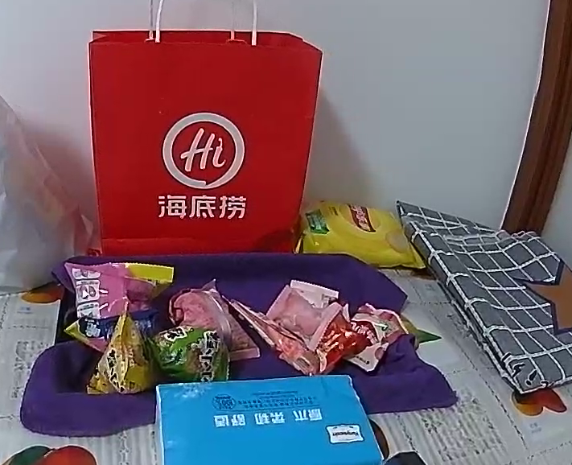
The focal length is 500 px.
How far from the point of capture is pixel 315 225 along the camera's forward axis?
62.1cm

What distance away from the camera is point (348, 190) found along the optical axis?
0.73 metres

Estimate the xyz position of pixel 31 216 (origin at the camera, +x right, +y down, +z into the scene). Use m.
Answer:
(-0.255, -0.023, 0.456)

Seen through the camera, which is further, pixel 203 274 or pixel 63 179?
pixel 63 179

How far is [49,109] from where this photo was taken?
54.7 cm

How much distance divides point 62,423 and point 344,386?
22.6 centimetres

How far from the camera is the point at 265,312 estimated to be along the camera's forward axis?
0.52m

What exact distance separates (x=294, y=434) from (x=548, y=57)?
28.67 inches

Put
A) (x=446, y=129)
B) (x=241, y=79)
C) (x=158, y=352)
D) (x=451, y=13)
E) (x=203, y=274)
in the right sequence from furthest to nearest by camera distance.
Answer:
(x=446, y=129)
(x=451, y=13)
(x=203, y=274)
(x=241, y=79)
(x=158, y=352)

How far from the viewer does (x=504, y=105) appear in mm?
742

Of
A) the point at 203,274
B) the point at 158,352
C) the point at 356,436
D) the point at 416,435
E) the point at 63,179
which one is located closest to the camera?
the point at 356,436

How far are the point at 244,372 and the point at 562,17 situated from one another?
726 mm

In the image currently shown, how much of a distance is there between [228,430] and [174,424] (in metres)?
0.04

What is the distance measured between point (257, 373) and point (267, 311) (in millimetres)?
94

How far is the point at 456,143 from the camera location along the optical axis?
0.75 meters

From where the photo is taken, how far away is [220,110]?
48.7 centimetres

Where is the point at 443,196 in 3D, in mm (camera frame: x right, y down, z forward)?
(260, -65, 786)

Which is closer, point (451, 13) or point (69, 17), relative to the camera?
point (69, 17)

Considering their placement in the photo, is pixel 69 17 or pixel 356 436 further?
pixel 69 17

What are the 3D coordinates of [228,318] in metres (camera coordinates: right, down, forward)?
(-0.052, 0.078, 0.443)

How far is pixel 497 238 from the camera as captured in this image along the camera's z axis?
747mm

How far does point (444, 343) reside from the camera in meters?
0.53

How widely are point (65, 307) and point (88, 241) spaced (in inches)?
5.79
